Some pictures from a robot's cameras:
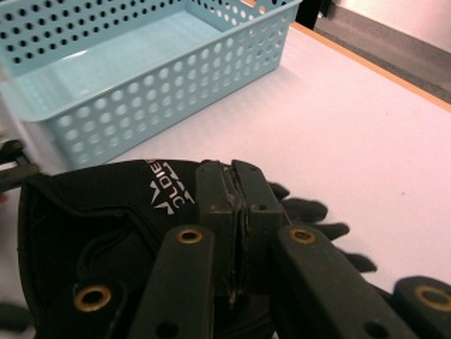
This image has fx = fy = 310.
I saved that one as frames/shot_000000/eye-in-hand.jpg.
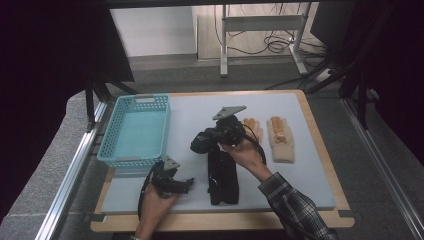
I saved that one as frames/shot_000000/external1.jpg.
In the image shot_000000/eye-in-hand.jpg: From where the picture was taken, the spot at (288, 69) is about 378mm away.
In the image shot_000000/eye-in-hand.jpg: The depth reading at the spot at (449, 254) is 249mm.
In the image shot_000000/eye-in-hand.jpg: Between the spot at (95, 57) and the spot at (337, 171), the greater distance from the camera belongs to the spot at (95, 57).
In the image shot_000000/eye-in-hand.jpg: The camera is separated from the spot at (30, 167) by 221mm.
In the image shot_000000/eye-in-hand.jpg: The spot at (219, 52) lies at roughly 286mm from the camera.
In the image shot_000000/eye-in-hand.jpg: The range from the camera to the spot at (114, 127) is 261mm.
